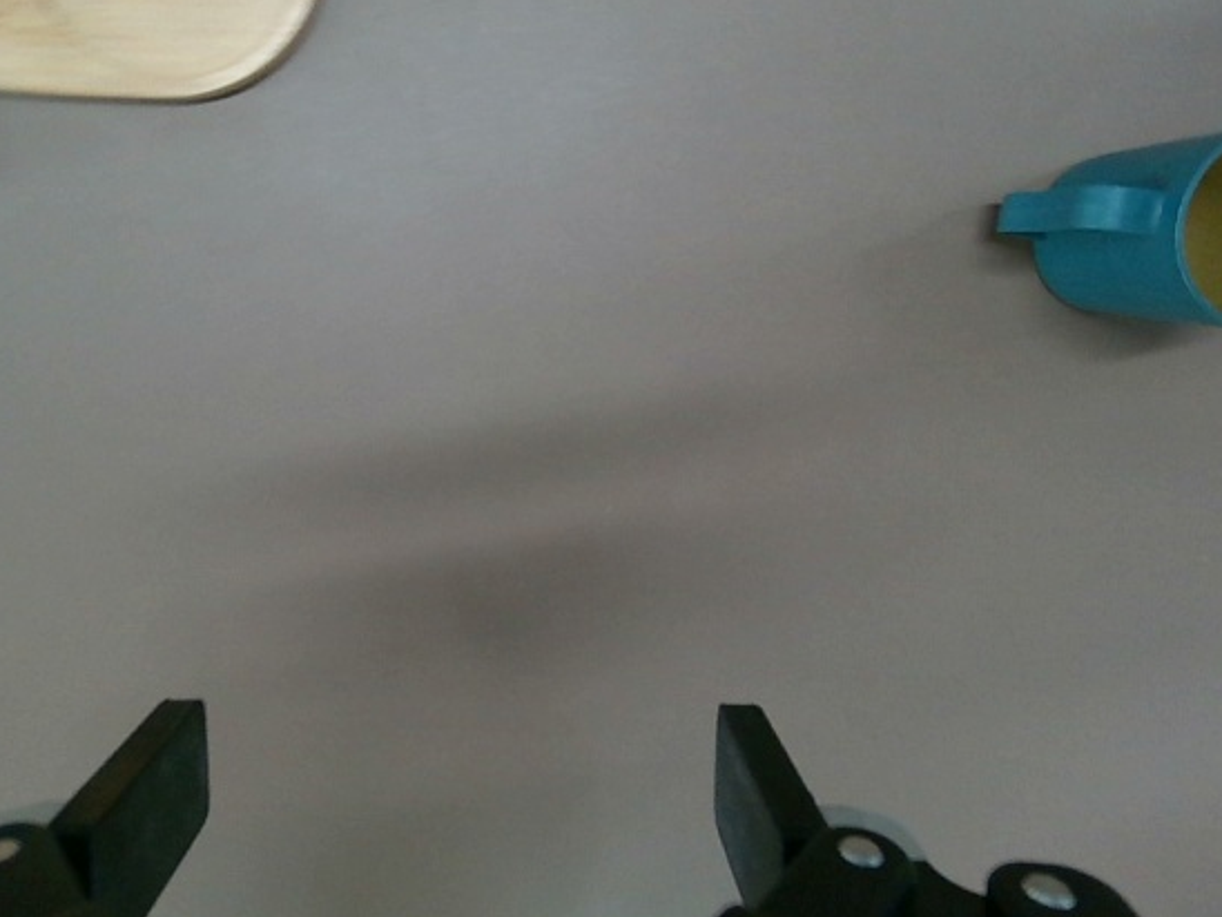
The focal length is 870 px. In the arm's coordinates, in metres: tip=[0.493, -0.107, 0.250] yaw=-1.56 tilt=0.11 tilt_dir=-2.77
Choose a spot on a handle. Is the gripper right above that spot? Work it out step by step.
Handle: pixel (1116, 210)
Going straight down, the gripper lands at: (478, 424)
Offset right in the picture ≈ 0.247 m
Offset up in the picture ≈ 0.095 m
Picture right, in the arm's axes = (cos(yaw), sin(yaw)) = (cos(-1.56), sin(-1.56)) = (0.011, -1.000)
Picture up, in the arm's axes = (-sin(yaw), cos(yaw)) = (1.000, 0.011)
Move = offset right × picture right + offset up × picture up = 0.247 × (0.011, -1.000) + 0.095 × (1.000, 0.011) = (0.098, -0.246) m
New position = tip + move = (0.493, -0.107) + (0.098, -0.246) = (0.591, -0.353) m
Distance to move = √(0.098² + (-0.246)²) = 0.265 m
Lined up (within 0.02 m)? 0.265 ≥ 0.02, so no
